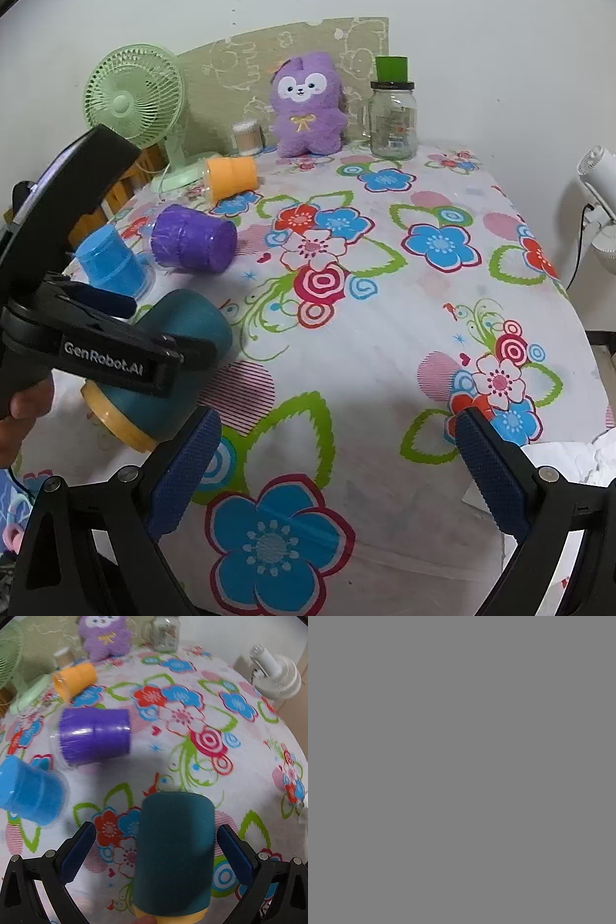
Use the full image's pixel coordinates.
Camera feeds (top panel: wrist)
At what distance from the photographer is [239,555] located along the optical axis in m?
0.126

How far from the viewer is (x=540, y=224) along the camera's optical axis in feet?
1.981

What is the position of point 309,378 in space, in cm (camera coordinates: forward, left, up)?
(20.3, 0.0, -4.8)

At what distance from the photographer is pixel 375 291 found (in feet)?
0.817

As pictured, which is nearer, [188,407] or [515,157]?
[188,407]

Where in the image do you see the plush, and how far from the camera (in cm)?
(308, 107), 46.1 cm

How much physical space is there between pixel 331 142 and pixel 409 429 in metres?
0.509

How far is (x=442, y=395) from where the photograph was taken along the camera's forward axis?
0.176m

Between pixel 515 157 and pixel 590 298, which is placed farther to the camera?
pixel 590 298

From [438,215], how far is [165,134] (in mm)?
494

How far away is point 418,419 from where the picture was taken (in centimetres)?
16.8

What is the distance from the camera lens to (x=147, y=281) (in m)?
0.312

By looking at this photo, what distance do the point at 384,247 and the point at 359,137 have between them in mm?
418

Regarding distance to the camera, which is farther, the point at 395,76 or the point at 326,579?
the point at 395,76

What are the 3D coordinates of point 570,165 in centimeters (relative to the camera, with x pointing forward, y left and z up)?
(46.6, -61.2, 36.1)

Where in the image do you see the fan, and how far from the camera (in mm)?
[137,101], 372 mm

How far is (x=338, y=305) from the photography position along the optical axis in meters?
0.246

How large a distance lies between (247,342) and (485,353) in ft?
0.592

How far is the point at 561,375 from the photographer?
6.41 inches

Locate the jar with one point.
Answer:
[393, 116]
